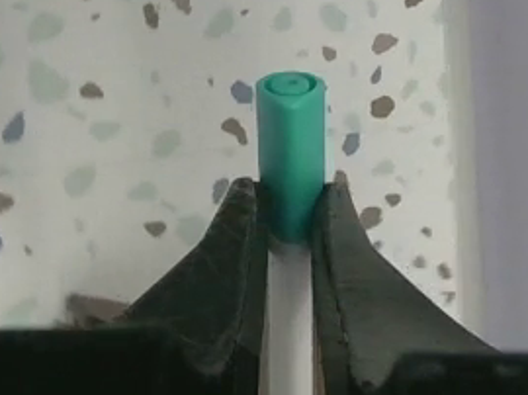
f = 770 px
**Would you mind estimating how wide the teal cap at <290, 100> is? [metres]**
0.011 meters

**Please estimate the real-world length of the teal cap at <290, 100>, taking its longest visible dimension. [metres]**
0.030 meters

